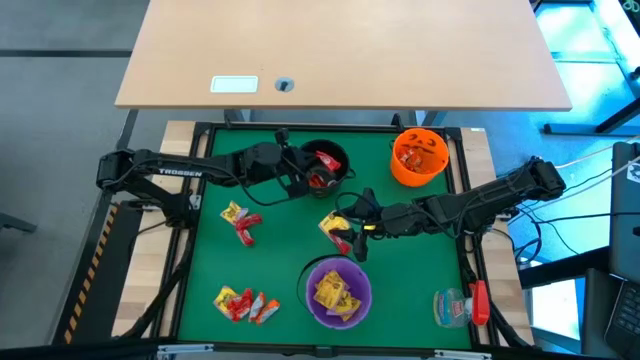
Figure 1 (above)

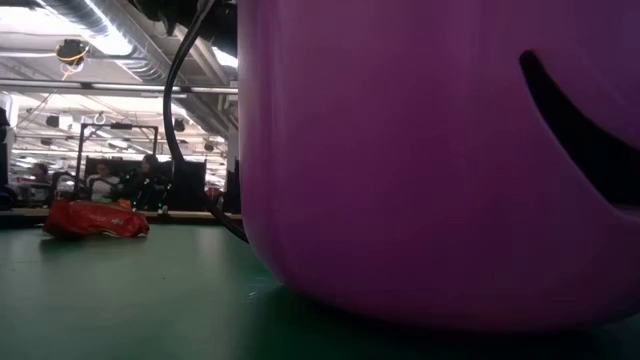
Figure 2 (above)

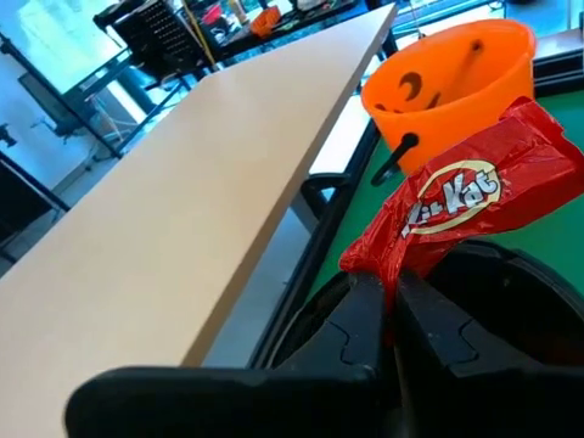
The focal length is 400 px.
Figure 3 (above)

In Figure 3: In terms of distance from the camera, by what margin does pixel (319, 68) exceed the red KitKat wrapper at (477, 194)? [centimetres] 80 centimeters
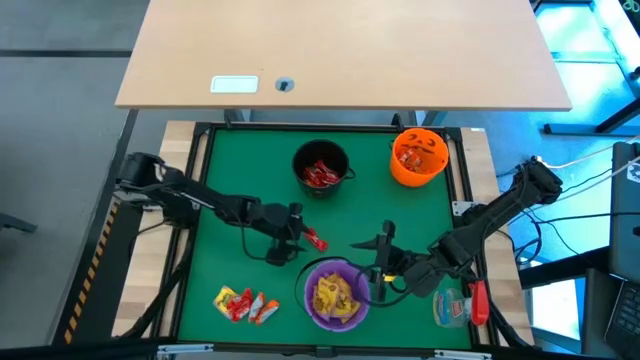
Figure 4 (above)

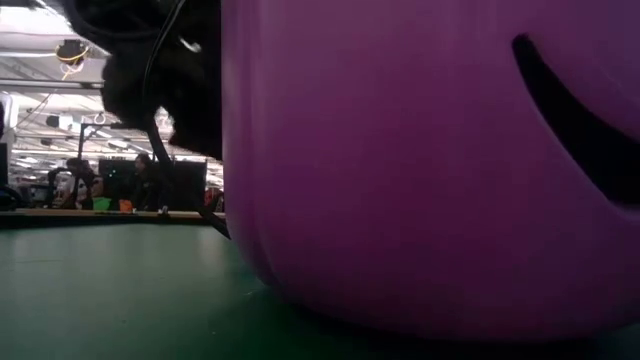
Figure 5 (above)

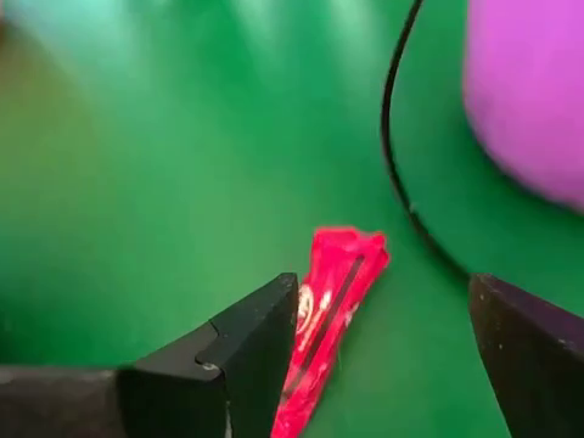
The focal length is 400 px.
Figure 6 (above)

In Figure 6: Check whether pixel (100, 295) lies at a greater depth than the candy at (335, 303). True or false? true
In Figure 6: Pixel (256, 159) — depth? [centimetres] 24 centimeters
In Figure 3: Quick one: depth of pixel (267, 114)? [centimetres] 84 centimeters
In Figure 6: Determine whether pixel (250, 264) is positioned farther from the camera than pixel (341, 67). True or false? false
